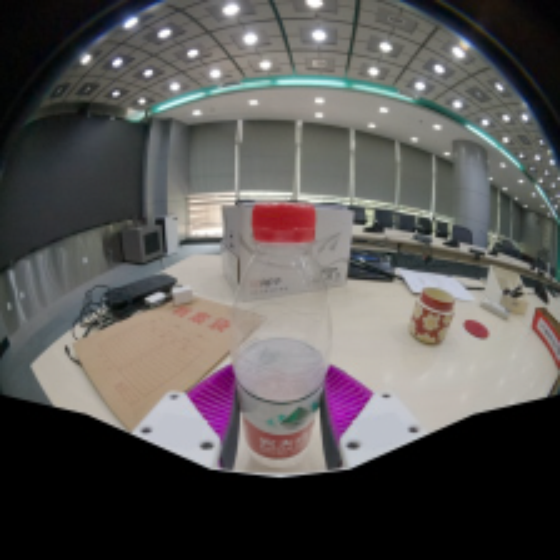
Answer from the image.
* **the red label at 278,443/the brown cardboard sheet at 146,343 closer to camera:** red label
* **viewer distance to the red patterned cup at 436,313 (feet):** 1
* **camera range to point 198,121 (feet):** 12
* **point 398,251 z distance from camera (feet):** 6
